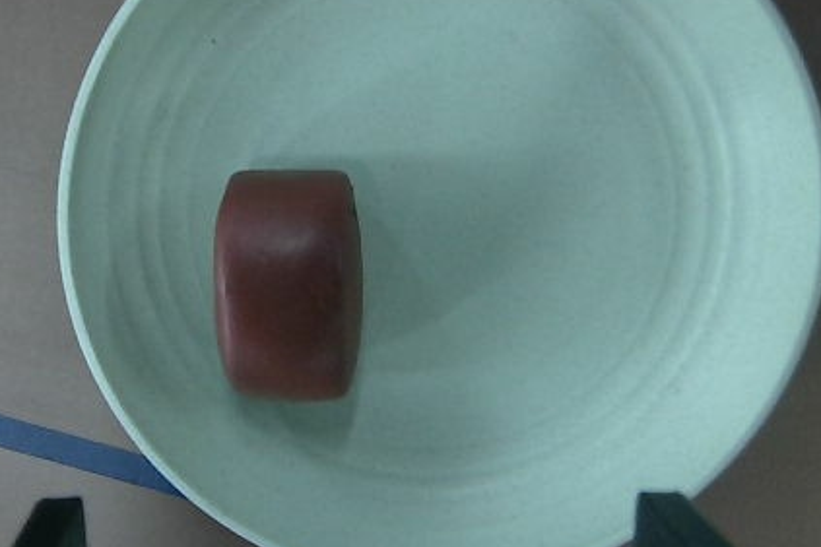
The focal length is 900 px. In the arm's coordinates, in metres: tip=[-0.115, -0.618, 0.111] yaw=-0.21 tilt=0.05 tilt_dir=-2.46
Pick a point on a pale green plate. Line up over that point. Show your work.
Pale green plate: at (558, 94)
Going straight down, the gripper lands at: (341, 378)
Offset right in the image ≈ 0.060 m
Offset up in the image ≈ 0.071 m
Image right, in the arm's axes = (cos(yaw), sin(yaw)) = (cos(-0.21), sin(-0.21)) = (0.978, -0.208)
Image up, in the arm's axes = (-sin(yaw), cos(yaw)) = (0.208, 0.978)
Move = offset right × image right + offset up × image up = 0.060 × (0.978, -0.208) + 0.071 × (0.208, 0.978) = (0.073, 0.057) m
New position = tip + move = (-0.115, -0.618) + (0.073, 0.057) = (-0.042, -0.561) m
Distance to move = √(0.073² + 0.057²) = 0.093 m
Lined up before moving (within 0.02 m)? 0.093 ≥ 0.02, so no
